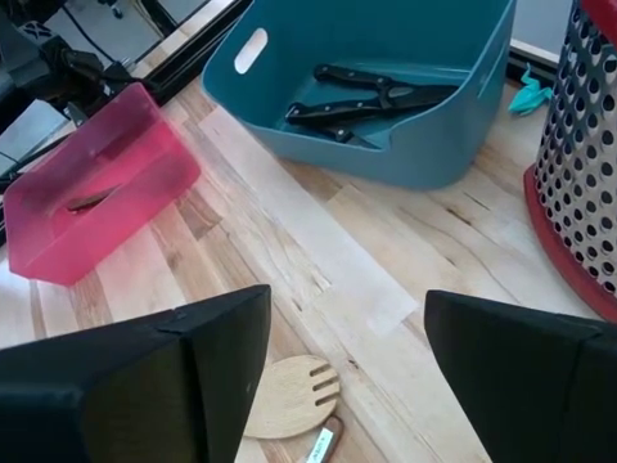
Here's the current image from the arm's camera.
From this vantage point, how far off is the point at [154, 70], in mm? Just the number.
692
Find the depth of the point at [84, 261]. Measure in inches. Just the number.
20.7
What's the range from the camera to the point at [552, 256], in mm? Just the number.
298
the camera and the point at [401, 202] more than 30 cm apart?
Yes.
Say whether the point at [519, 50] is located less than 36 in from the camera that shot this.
Yes.
